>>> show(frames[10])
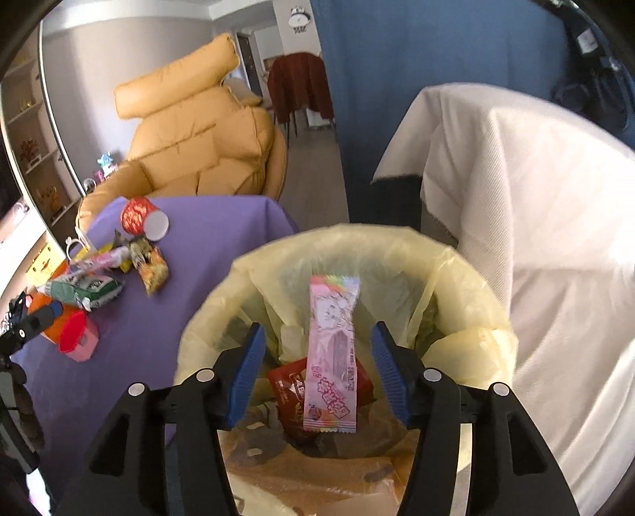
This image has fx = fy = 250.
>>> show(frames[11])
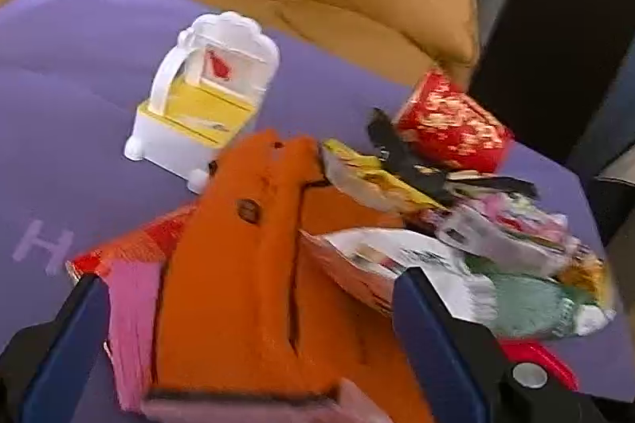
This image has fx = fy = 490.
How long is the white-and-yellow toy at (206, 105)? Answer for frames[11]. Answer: Best guess, 9.9 centimetres.
